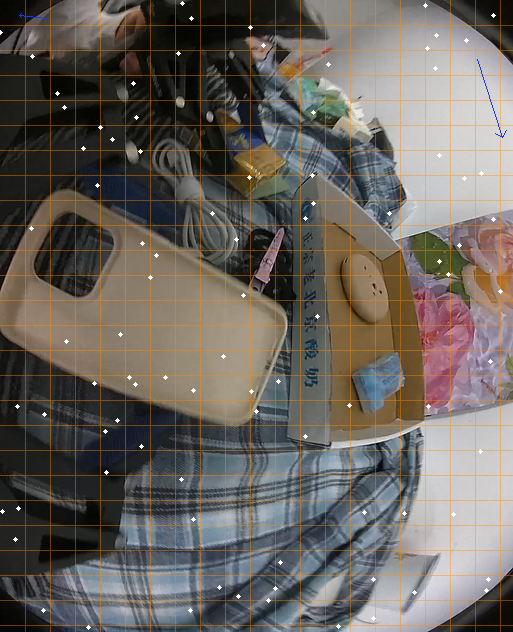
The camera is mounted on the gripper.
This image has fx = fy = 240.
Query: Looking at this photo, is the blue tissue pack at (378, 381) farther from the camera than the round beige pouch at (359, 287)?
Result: no
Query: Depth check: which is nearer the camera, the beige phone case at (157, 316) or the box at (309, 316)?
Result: the beige phone case
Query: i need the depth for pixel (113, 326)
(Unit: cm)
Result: 9 cm
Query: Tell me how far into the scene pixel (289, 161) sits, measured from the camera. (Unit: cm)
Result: 28 cm
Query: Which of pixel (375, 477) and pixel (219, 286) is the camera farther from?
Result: pixel (375, 477)
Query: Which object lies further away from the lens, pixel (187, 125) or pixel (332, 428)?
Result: pixel (332, 428)
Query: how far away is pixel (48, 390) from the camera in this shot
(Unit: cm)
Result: 8 cm
